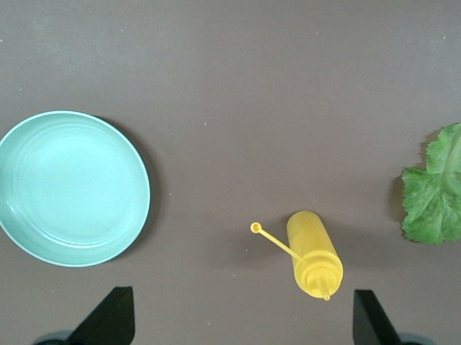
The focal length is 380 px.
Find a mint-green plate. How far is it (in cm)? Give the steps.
Position in the image: (68, 179)
Edge pixels: (69, 112), (69, 266)
Size in the image = 266 - 112 = 154 px
Physical size ≈ 19.6 cm
Depth = focal length × physical size / size in the image = 380 × 19.6 / 154 = 48.4 cm
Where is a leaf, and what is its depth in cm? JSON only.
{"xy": [445, 194], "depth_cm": 48.0}
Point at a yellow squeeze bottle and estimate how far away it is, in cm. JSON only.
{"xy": [318, 266], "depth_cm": 35.3}
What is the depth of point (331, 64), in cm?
46.4
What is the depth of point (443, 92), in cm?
47.2
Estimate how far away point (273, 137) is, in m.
0.478
